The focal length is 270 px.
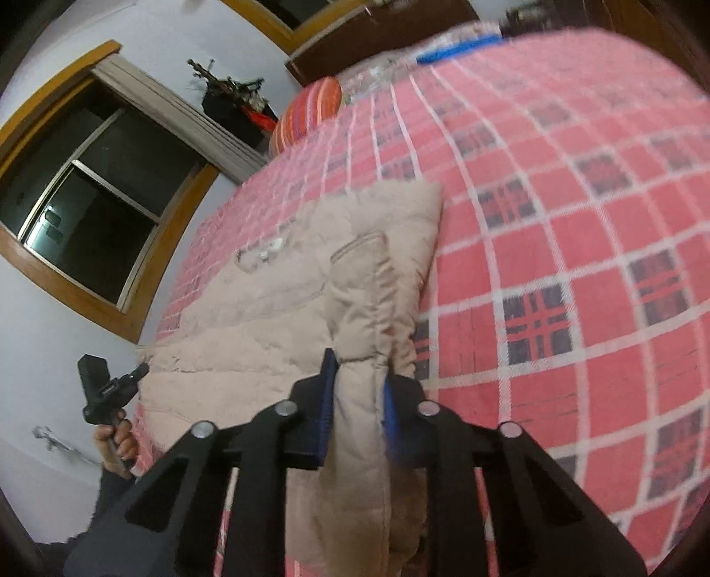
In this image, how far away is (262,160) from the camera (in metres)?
2.313

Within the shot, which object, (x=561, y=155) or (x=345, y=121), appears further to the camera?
(x=345, y=121)

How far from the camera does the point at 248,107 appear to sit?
2.118 m

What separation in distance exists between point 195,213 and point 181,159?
58.9 cm

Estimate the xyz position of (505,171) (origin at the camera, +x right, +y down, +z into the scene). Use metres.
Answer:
(0.134, -0.108, 0.205)

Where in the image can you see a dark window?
(89,187)

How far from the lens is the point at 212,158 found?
1.953 metres

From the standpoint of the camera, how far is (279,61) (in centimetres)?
217.8

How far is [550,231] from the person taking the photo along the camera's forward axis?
0.152 metres

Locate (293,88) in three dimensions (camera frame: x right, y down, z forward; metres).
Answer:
(-0.740, -2.374, 2.499)

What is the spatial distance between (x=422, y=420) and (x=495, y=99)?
1.301ft

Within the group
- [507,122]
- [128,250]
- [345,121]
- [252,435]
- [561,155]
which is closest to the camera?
[252,435]

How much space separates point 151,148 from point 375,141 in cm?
235.4

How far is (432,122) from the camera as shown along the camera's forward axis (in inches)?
12.91

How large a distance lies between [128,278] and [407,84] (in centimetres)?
197.0

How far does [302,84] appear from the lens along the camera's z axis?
2422 mm

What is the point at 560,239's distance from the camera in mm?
145

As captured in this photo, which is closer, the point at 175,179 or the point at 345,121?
the point at 345,121
